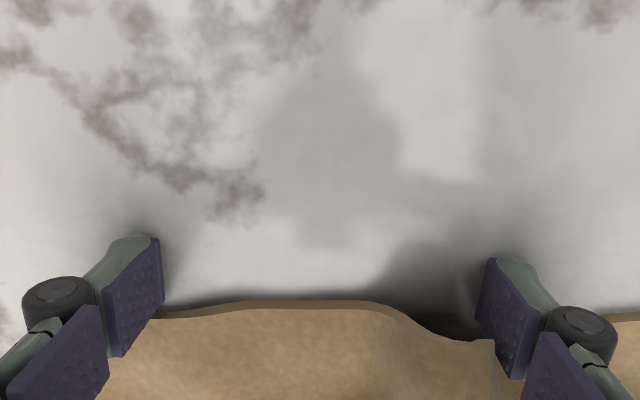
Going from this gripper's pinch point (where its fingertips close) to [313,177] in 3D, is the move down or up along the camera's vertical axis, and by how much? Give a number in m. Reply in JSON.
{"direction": "up", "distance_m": 0.031}

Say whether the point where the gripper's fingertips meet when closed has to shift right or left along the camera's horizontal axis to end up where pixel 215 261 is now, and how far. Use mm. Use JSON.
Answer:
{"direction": "left", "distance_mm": 33}

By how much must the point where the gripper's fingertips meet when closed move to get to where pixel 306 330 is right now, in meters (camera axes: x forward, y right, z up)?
(0.003, -0.004, -0.016)

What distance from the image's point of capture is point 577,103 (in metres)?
0.12

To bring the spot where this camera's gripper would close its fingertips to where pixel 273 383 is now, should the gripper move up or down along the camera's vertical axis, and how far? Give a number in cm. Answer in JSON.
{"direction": "down", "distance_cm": 3.7}

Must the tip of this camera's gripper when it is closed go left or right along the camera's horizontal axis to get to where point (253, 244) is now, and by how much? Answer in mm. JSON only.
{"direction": "left", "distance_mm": 20}

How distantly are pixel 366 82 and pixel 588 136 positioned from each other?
0.06 meters

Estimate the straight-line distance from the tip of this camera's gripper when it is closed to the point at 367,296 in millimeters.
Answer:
17

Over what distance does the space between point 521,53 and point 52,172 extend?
0.13 m

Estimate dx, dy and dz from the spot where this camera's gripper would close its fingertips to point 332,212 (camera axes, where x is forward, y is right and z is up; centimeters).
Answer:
(-0.6, 0.4, 2.1)

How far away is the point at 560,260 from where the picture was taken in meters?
0.14

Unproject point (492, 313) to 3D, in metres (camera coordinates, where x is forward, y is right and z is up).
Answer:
(0.129, 0.050, -0.033)

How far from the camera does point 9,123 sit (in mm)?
123

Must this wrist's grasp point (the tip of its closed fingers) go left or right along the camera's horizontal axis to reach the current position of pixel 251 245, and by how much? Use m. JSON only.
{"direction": "left", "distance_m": 0.021}

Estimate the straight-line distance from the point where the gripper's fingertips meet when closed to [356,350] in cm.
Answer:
2.7

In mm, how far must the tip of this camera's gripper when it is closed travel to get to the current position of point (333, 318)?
13

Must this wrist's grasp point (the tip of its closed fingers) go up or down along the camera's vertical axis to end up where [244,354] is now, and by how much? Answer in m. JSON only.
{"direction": "down", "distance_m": 0.025}

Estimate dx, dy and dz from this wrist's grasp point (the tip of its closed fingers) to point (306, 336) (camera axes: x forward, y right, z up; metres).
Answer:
(0.004, -0.004, -0.019)

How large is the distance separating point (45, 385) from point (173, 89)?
7.4cm

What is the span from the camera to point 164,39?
114 millimetres
